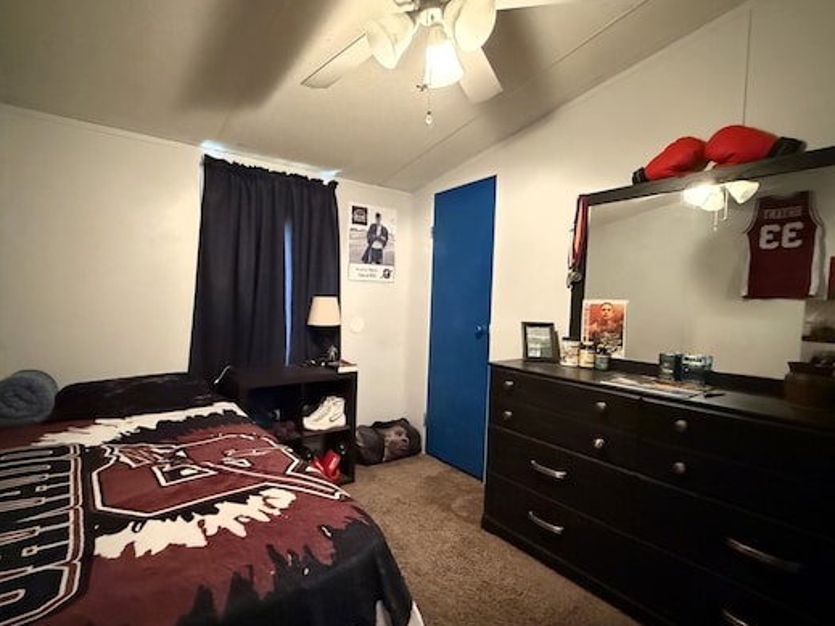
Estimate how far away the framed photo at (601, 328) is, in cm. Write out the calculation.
Edge pixels: (613, 299), (613, 357)
True size ≈ 31.3 cm
Apparent size = 357 − 299 = 58 px
Focal length ≈ 390 px
Distance = focal length × true size / apparent size = 390 × 31.3 / 58 = 210.5 cm
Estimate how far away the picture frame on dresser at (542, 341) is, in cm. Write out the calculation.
Edge pixels: (540, 322), (540, 361)
True size ≈ 23.1 cm
Apparent size = 361 − 322 = 39 px
Distance = focal length × true size / apparent size = 390 × 23.1 / 39 = 231.0 cm
